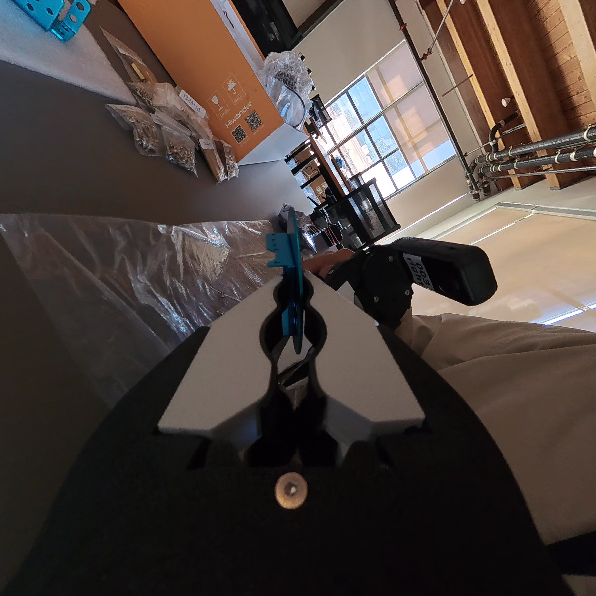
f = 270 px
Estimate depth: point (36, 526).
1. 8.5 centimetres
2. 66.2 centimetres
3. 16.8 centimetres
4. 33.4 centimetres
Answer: 1.
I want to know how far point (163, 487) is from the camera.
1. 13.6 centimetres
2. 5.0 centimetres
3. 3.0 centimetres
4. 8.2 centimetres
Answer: 2.
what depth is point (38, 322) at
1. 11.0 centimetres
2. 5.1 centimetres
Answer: 1.
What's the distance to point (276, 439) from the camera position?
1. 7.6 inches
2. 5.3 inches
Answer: 1.
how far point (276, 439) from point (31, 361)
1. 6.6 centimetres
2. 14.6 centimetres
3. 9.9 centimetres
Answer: 2.
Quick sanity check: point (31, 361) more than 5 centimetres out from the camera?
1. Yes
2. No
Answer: 1.
